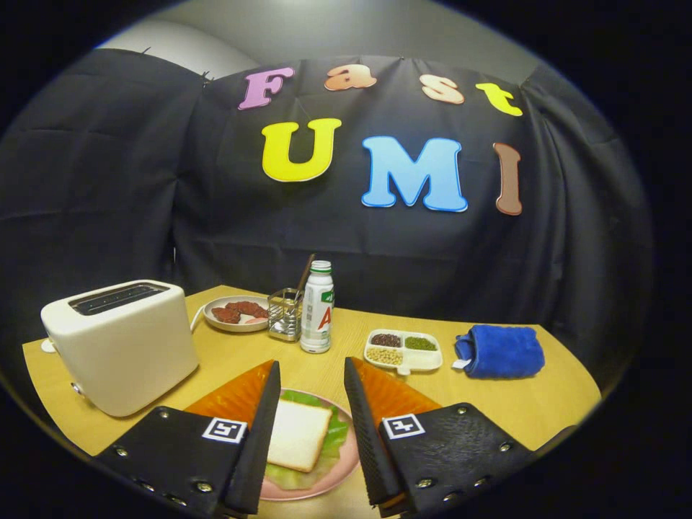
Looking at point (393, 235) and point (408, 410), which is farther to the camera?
point (393, 235)

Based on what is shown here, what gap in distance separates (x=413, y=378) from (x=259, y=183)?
2.849 feet

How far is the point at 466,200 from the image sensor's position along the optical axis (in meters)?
0.685

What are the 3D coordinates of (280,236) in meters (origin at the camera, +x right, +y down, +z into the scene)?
(-0.233, -0.099, 0.825)

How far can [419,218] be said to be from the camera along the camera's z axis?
2.363ft

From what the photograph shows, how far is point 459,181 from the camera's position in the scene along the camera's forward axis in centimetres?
68.4

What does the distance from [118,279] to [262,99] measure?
1126 millimetres

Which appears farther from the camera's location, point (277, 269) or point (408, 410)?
point (277, 269)

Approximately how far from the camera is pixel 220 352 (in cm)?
38.8

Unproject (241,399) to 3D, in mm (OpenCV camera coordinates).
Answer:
(-45, 73, 81)

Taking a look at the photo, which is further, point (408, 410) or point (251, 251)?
point (251, 251)

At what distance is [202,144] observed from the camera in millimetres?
849

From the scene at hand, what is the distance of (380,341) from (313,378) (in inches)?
7.05

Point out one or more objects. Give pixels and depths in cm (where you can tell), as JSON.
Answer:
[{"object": "white bread slice", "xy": [298, 435]}, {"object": "white toaster", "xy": [125, 346], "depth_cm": 16.2}, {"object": "blue cloth", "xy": [500, 350], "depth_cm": 34.8}, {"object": "bottle", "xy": [318, 307], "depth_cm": 41.8}, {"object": "leafy greens", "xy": [334, 439], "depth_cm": 20.1}, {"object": "pink plate", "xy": [342, 472]}]

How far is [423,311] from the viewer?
74.3 cm

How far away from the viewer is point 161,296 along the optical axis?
0.238 meters

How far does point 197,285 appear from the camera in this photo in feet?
3.052

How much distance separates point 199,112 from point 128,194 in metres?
0.643
